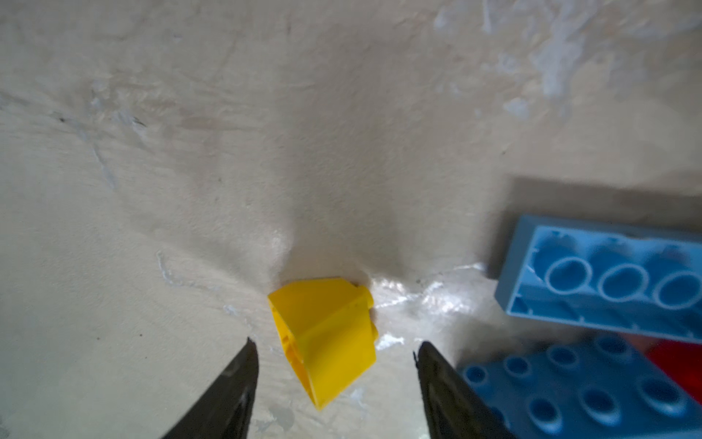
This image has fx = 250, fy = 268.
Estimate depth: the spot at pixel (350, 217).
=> 0.094 m
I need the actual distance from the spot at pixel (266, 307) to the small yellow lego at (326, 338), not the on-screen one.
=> 0.043 m
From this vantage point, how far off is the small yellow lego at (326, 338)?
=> 0.084 m
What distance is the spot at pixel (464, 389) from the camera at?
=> 0.069 m
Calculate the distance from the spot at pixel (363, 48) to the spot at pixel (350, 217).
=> 0.052 m
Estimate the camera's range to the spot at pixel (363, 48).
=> 0.075 m
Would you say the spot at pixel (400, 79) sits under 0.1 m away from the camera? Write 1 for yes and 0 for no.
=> 1
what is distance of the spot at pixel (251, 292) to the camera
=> 0.113 m
